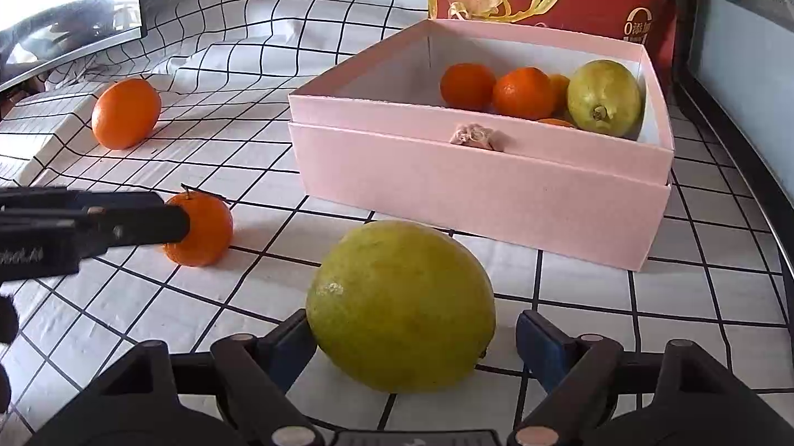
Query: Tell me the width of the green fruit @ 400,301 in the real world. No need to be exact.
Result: 2 inches wide.
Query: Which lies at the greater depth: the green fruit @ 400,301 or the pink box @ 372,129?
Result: The pink box.
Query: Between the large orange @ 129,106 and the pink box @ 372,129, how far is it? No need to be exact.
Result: They're about 12 inches apart.
